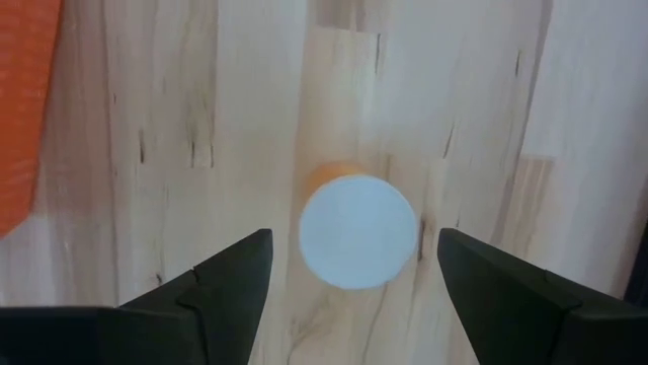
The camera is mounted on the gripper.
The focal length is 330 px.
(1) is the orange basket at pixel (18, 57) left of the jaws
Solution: yes
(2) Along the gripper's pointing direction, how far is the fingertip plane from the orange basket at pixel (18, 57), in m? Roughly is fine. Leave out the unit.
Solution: 0.05
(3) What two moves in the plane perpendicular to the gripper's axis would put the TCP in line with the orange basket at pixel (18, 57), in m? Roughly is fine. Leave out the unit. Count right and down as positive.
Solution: [-0.14, -0.06]
